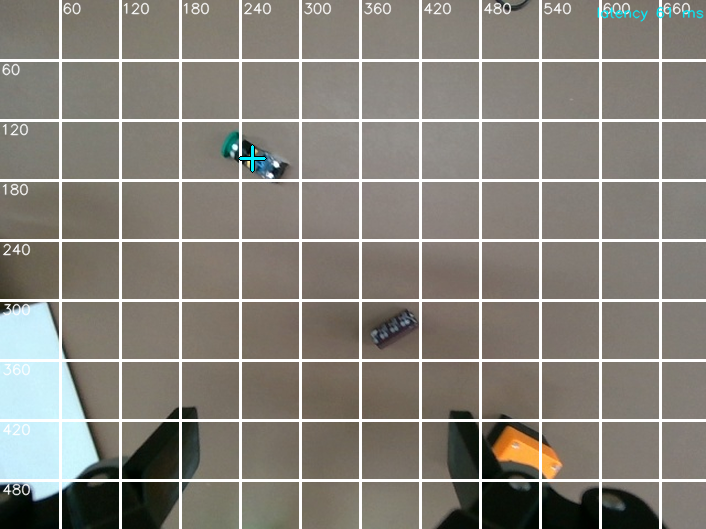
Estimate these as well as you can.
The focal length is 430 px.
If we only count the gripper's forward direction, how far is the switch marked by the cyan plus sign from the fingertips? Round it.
39 cm
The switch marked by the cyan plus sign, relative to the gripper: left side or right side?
left
